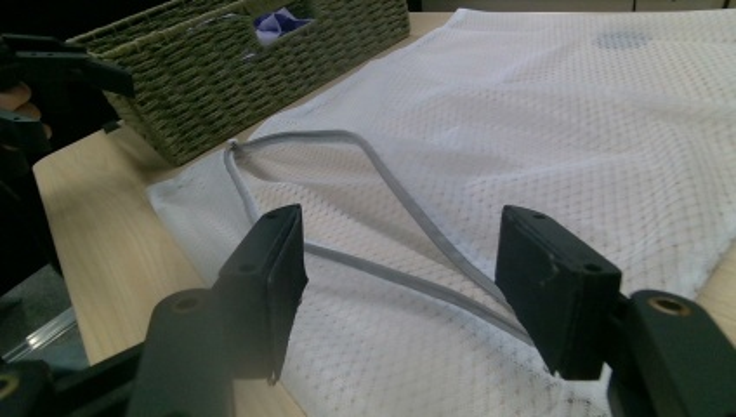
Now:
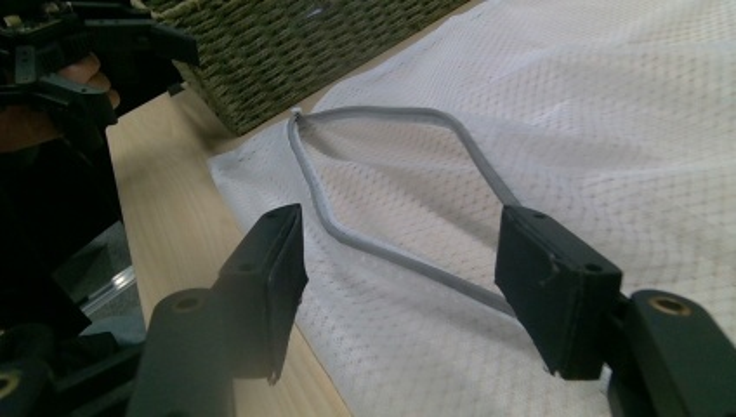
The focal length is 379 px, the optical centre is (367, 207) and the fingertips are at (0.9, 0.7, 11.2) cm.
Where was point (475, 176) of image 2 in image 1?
[382, 186]
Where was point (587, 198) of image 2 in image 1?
[468, 196]
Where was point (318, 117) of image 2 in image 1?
[252, 145]
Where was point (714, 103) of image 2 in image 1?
[558, 125]
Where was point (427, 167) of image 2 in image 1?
[346, 182]
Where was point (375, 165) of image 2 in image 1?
[303, 184]
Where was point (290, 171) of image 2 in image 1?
[227, 193]
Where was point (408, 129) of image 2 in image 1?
[332, 153]
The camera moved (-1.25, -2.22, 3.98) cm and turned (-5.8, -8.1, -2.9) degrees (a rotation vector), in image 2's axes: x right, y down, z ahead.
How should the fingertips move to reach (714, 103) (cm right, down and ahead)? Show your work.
Same point in image 1: (558, 125)
Lens distortion: small
With the camera's turn undone = (558, 125) rotated by (5.8, 8.1, 2.9) degrees = (643, 87)
Parallax in x = 643 - 714 = -71 px
Pixels from centre = 643 - 367 = 276 px
Depth = (focal length * move right - pixels from centre * move ahead) / parallax = (379 * (-1.25) - 276 * 3.98) / (-71) = (-473.75 - 1098.48) / (-71) = -1572.23 / (-71) = 22.1 cm
Right of the camera: about 20.4 cm
Down from the camera: about -6.2 cm
From the fingertips = (right, down, depth) - fingertips = (20.4, -6.2, 22.1) - (0.9, 0.7, 11.2) = (19.5, -6.9, 10.9) cm
Between the fingers? no
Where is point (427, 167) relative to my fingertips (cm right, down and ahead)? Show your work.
Same point in image 1: (346, 182)
Lens distortion: small
With the camera's turn undone = (346, 182) rotated by (5.8, 8.1, 2.9) degrees = (402, 143)
Parallax in x = 402 - 427 = -25 px
Pixels from centre = 402 - 367 = 35 px
Depth = (focal length * move right - pixels from centre * move ahead) / parallax = (379 * (-1.25) - 35 * 3.98) / (-25) = (-473.75 - 139.3) / (-25) = -613.05 / (-25) = 24.5 cm
Right of the camera = (x - centre x) * depth / focal length = (427 - 367) * 24.5 / 379 = 3.9 cm
Down from the camera = (y - centre y) * depth / focal length = (167 - 207) * 24.5 / 379 = -2.6 cm
From the fingertips = (right, down, depth) - fingertips = (3.9, -2.6, 24.5) - (0.9, 0.7, 11.2) = (3.0, -3.3, 13.3) cm
Between the fingers? no
